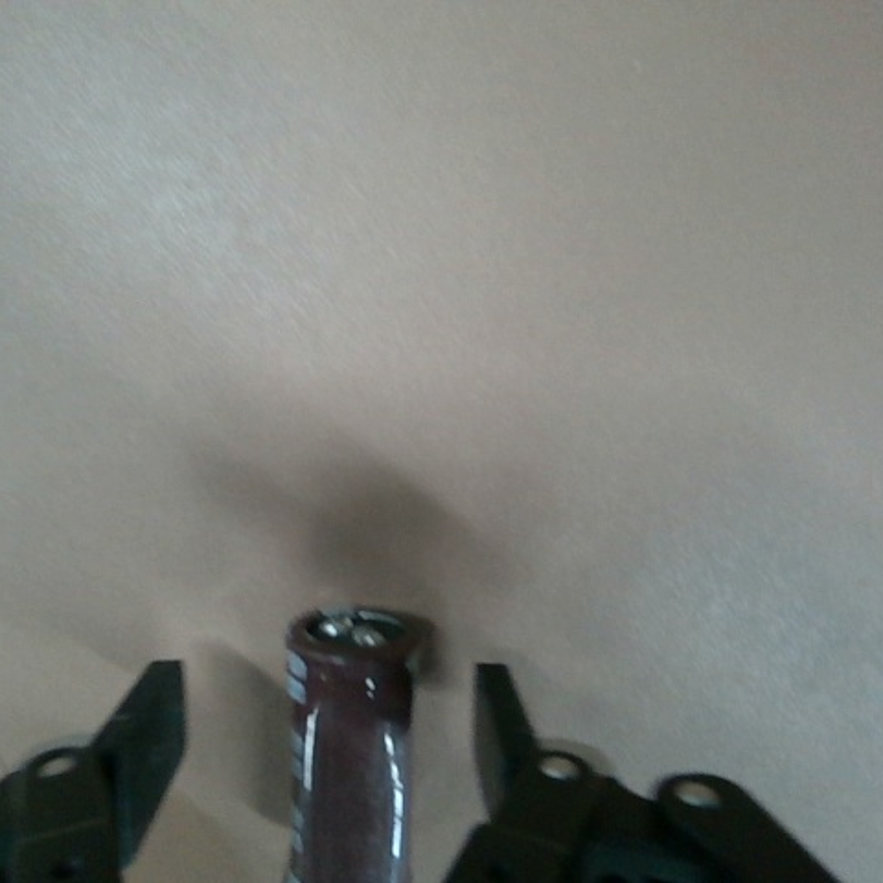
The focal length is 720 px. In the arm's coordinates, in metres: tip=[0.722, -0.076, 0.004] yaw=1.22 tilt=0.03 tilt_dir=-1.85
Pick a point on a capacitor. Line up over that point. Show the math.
Capacitor: at (350, 744)
Where the gripper would land: (327, 718)
Error right in the picture ≈ 0.007 m
Error up in the picture ≈ 0.006 m (measured parallel to the ground, though from here the point appears below the landing spot)
Picture right, in the arm's axes = (cos(yaw), sin(yaw)) = (cos(1.22), sin(1.22)) = (0.344, 0.939)
Picture up, in the arm's axes = (-sin(yaw), cos(yaw)) = (-0.939, 0.344)
Move = error right * picture right + error up * picture up = 0.007 * (0.344, 0.939) + 0.006 * (-0.939, 0.344) = (-0.003, 0.009) m
Goal = tip + move = (0.722, -0.076) + (-0.003, 0.009) = (0.719, -0.067) m
Distance to move = sqrt((-0.003)^2 + 0.009^2) = 0.009 m
Lined up before moving (within 0.02 m)? 0.009 < 0.02, so yes
